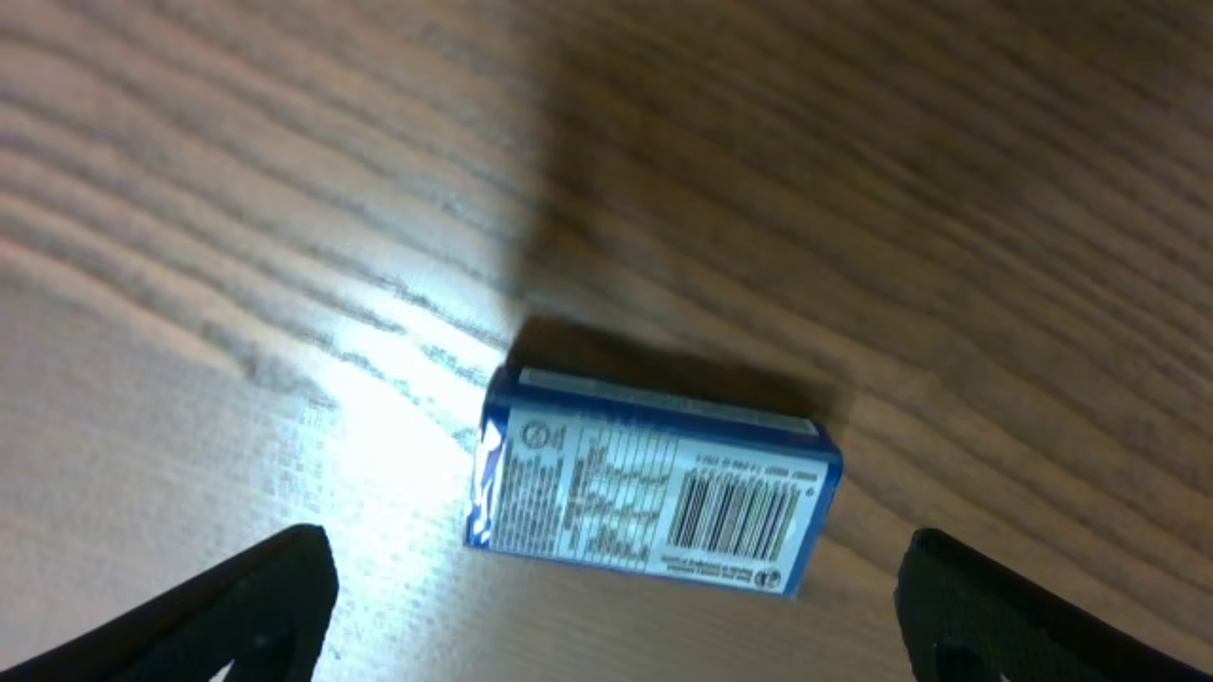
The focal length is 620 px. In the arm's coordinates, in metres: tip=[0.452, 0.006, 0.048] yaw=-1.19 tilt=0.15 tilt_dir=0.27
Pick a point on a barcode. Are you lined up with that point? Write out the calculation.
Barcode: pixel (734, 510)
Spot straight below the gripper: (605, 456)
Error right in the picture ≈ 0.028 m
Error up in the picture ≈ -0.012 m
Picture right, in the arm's axes = (cos(yaw), sin(yaw)) = (cos(-1.19), sin(-1.19)) = (0.372, -0.928)
Picture up, in the arm's axes = (-sin(yaw), cos(yaw)) = (0.928, 0.372)
Move = error right × picture right + error up × picture up = 0.028 × (0.372, -0.928) + (-0.012) × (0.928, 0.372) = (-0.001, -0.030) m
New position = tip + move = (0.452, 0.006) + (-0.001, -0.030) = (0.451, -0.024) m
Distance to move = √((-0.001)² + (-0.030)²) = 0.030 m
Lined up (within 0.02 m)? 0.030 ≥ 0.02, so no
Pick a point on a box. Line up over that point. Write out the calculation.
Box: pixel (637, 482)
Spot straight below the gripper: (605, 456)
Error right in the picture ≈ 0.007 m
Error up in the picture ≈ -0.006 m
Picture right, in the arm's axes = (cos(yaw), sin(yaw)) = (cos(-1.19), sin(-1.19)) = (0.372, -0.928)
Picture up, in the arm's axes = (-sin(yaw), cos(yaw)) = (0.928, 0.372)
Move = error right × picture right + error up × picture up = 0.007 × (0.372, -0.928) + (-0.006) × (0.928, 0.372) = (-0.003, -0.009) m
New position = tip + move = (0.452, 0.006) + (-0.003, -0.009) = (0.449, -0.003) m
Distance to move = √((-0.003)² + (-0.009)²) = 0.009 m
Lined up to begin with (within 0.02 m)? 0.009 < 0.02, so yes
